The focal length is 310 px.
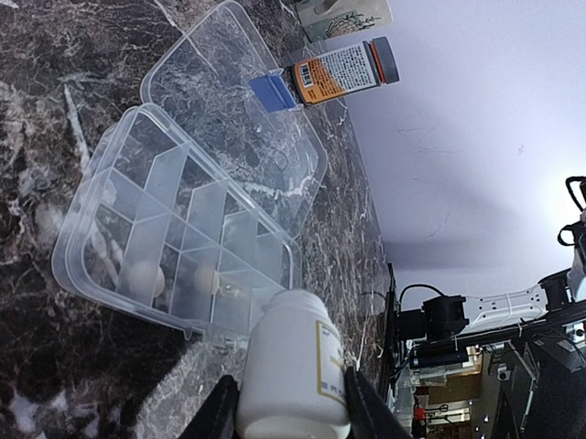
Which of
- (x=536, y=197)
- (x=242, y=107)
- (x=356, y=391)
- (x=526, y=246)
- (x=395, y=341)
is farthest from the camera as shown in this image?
(x=526, y=246)

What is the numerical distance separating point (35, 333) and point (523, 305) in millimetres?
693

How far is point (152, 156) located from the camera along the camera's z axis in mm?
116

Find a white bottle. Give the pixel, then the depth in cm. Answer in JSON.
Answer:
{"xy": [291, 361], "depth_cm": 8.3}

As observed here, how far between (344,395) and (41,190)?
4.08 inches

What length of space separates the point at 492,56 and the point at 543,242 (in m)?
0.491

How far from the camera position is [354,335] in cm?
33.8

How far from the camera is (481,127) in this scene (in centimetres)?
61.0

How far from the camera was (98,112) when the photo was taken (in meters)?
0.093

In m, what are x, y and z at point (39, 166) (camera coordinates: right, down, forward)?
(-0.071, -0.016, 0.071)

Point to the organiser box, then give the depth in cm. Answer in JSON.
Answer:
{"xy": [183, 238], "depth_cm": 12.4}

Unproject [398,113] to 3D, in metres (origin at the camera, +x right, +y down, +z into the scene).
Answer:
(0.264, -0.248, 0.669)

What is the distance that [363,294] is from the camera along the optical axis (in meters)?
0.419

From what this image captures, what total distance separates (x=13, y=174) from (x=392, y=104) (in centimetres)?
73.1

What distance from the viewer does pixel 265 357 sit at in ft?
0.286

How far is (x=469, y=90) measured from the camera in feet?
1.940

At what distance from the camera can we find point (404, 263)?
2.594 ft

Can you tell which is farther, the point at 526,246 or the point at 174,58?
the point at 526,246

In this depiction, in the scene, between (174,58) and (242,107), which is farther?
(242,107)
